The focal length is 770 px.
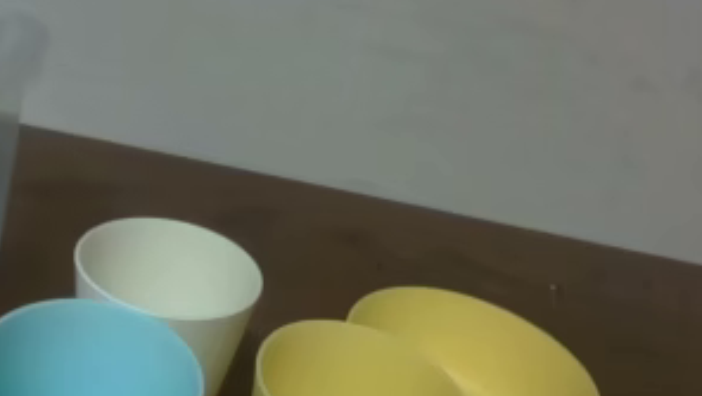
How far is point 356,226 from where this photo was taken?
0.581 metres

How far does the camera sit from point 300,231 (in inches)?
21.60

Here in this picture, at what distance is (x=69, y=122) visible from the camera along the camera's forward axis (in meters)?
0.588

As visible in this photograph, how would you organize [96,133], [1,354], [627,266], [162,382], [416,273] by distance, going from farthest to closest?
[627,266] → [96,133] → [416,273] → [162,382] → [1,354]

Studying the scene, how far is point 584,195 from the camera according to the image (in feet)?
2.129

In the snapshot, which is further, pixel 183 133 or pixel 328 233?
pixel 183 133

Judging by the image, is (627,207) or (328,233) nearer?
(328,233)

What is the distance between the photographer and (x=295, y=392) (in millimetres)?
303

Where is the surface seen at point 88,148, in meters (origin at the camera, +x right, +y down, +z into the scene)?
(-0.203, -0.040, 0.576)

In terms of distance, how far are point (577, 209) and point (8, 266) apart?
44.0 centimetres

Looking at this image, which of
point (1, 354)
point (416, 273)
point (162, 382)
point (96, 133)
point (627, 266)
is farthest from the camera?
point (627, 266)

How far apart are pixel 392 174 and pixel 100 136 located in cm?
23.3

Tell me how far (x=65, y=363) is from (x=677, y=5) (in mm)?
493

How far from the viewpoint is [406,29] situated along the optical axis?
58.1 cm

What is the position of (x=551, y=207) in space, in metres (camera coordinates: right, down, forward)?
(0.151, 0.009, 0.651)

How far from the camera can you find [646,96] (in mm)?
618

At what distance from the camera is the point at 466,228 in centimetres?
62.6

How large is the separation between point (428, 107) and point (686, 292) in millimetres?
235

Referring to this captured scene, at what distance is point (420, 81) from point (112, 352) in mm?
383

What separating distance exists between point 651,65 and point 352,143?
0.698 feet

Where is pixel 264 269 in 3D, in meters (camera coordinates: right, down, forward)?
(-0.056, 0.045, 0.488)

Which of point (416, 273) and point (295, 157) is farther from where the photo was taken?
point (295, 157)

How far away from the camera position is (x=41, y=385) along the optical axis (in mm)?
263
